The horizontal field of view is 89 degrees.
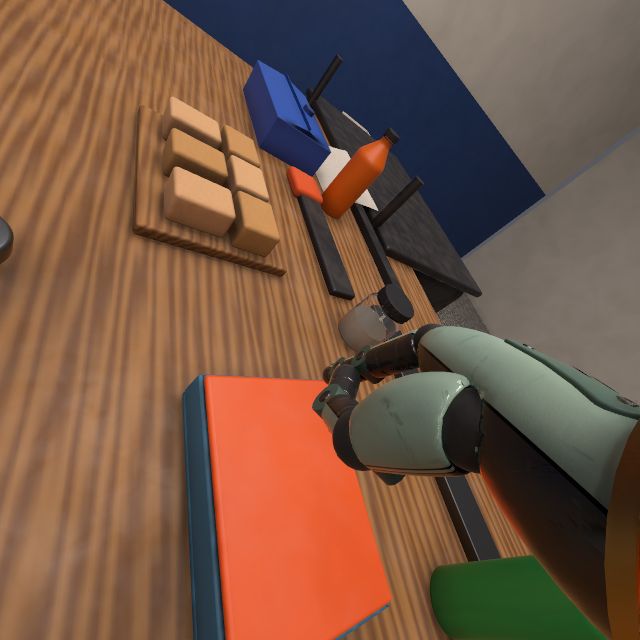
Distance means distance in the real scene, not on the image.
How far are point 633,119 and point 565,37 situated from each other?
151.8cm

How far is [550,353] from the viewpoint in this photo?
3.61m

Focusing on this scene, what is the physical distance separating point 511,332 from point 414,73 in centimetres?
299.5

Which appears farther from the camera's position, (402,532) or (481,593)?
(402,532)

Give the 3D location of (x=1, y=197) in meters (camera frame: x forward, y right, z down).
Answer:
(0.317, -0.310, -0.119)

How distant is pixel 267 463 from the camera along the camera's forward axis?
28.0 cm

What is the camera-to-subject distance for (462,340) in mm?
92

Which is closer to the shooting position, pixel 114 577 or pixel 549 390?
pixel 549 390

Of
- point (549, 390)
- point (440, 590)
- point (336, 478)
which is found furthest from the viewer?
point (440, 590)

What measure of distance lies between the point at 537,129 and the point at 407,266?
3.12 m

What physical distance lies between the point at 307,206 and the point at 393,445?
680 mm

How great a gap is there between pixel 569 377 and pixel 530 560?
387 mm

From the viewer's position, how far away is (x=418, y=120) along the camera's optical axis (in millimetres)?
2610

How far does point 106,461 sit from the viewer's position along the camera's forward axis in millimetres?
256

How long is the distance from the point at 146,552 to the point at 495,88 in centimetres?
340.2

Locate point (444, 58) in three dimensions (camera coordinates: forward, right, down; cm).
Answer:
(227.1, 86.9, -182.4)

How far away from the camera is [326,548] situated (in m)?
0.27

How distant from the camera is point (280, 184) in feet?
2.35

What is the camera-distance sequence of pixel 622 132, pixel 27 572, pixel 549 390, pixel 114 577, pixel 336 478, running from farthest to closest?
pixel 622 132 → pixel 336 478 → pixel 114 577 → pixel 27 572 → pixel 549 390

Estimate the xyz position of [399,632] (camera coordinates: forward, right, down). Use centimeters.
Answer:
(33.1, 8.1, 31.8)

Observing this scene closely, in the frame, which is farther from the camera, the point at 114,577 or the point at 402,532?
the point at 402,532

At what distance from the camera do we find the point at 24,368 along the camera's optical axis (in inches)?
10.06

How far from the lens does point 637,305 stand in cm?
314.2
